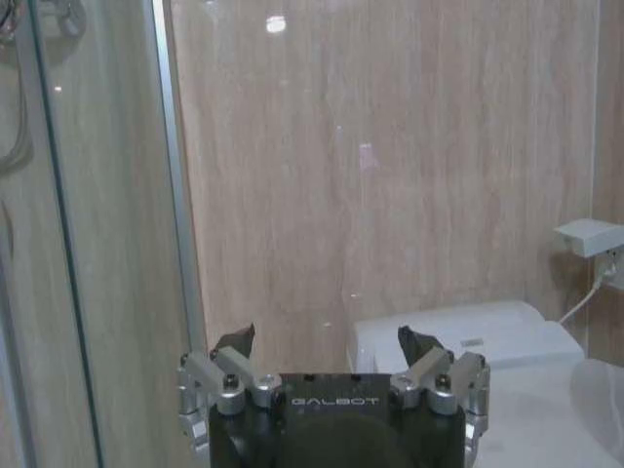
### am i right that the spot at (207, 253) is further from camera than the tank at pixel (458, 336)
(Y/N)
Y.

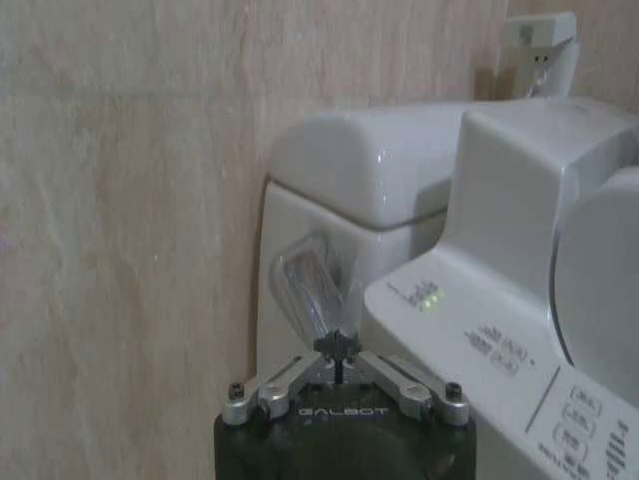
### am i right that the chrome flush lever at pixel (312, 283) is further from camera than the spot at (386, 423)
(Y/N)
Y.

